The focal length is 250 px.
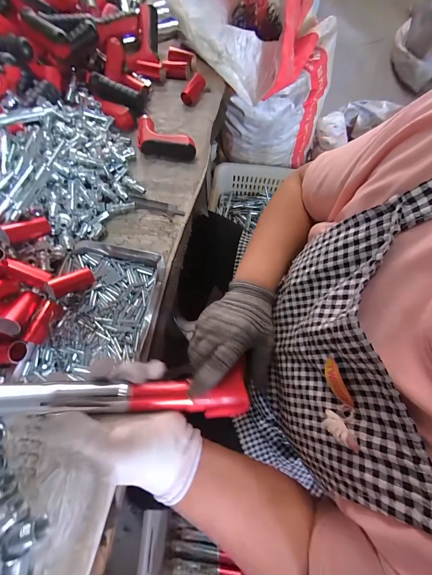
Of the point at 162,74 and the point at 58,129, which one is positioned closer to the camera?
the point at 58,129

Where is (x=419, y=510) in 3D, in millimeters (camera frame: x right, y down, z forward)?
(125, 137, 150)

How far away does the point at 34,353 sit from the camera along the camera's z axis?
0.368 m

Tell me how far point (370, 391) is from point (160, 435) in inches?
6.98

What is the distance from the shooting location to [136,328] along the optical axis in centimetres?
38.5

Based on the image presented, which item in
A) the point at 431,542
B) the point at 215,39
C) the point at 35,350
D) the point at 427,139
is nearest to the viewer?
the point at 431,542

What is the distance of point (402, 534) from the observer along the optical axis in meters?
0.155

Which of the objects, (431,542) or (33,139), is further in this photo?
(33,139)

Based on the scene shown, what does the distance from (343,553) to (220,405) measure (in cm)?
15.5

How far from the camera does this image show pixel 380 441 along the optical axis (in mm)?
179

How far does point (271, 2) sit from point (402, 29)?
1365 mm

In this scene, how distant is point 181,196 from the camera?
479 mm

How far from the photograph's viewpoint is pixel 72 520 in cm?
32.2

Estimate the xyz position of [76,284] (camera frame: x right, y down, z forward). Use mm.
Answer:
(-216, -4, 385)

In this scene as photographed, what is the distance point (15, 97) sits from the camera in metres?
0.457

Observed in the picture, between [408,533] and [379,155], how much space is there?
0.916ft

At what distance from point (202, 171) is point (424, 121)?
38.2 centimetres

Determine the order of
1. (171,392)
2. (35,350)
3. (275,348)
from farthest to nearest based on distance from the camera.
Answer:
(35,350)
(275,348)
(171,392)

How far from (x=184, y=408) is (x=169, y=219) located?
12.85 inches

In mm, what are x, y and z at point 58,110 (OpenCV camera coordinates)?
(-293, -331, 463)

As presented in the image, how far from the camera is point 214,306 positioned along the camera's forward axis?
30.5cm

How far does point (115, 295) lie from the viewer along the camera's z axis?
0.409 m

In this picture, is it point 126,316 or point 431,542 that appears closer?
point 431,542
